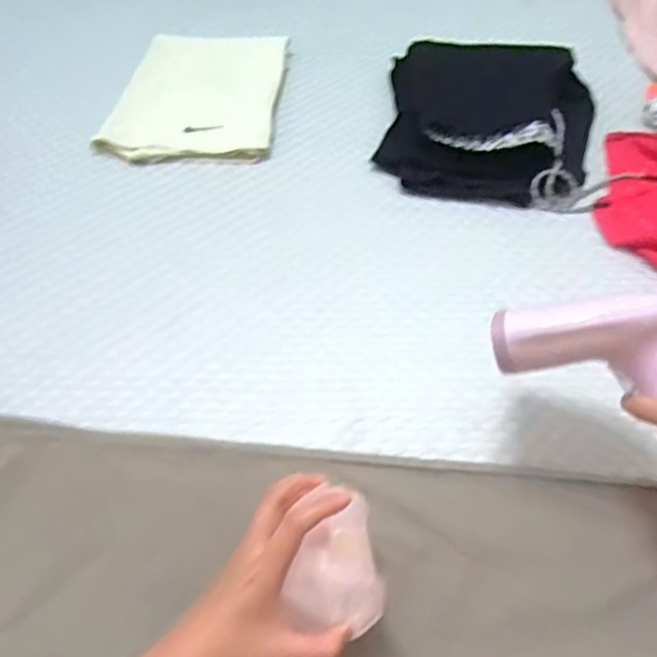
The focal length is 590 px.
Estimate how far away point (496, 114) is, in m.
0.789
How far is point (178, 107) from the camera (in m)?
0.902
